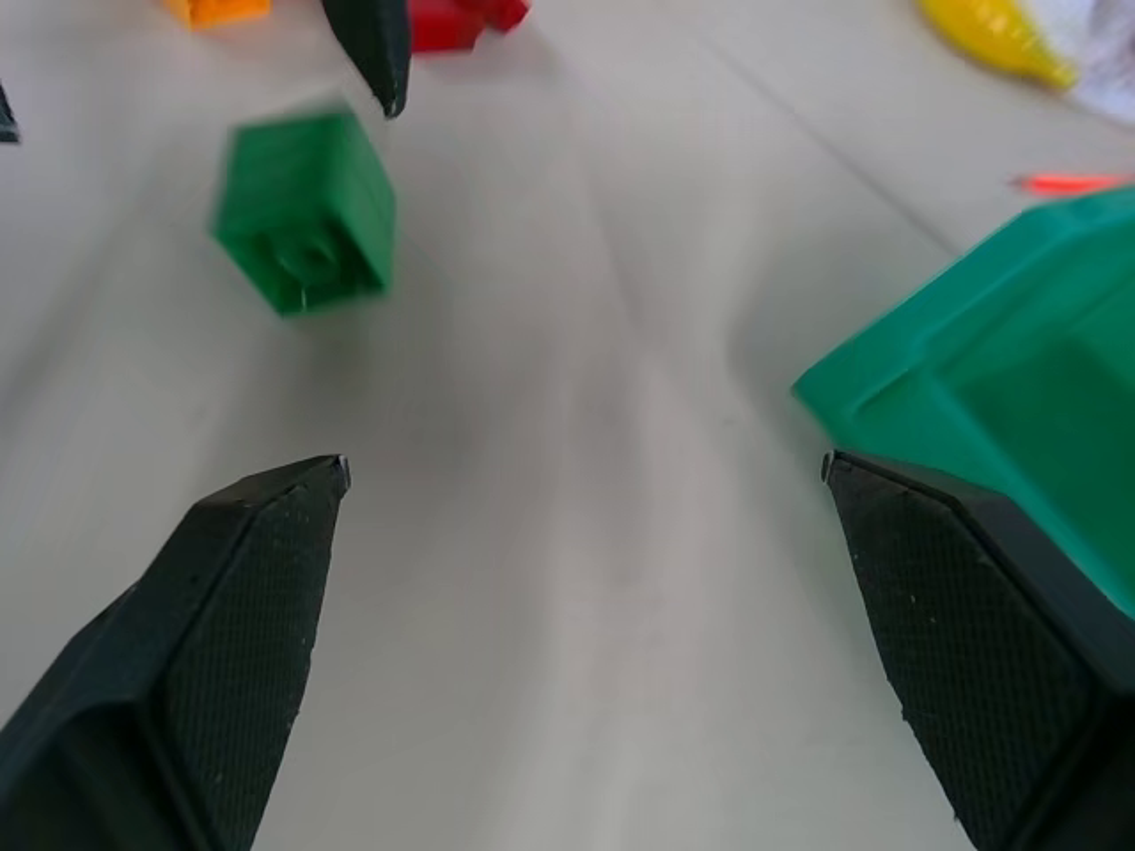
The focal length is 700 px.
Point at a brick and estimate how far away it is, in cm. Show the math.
Position in the image: (304, 210)
Endpoints: (280, 117), (326, 307)
Span in the image = sqrt((326 - 280)^2 + (307 - 117)^2) = 195 px
True span ≈ 5.0 cm
Depth = focal length * true span / span in the image = 700 * 5.0 / 195 = 17.9 cm
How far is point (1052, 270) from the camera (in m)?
0.179
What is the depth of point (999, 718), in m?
0.064
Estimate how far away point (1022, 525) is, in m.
0.070
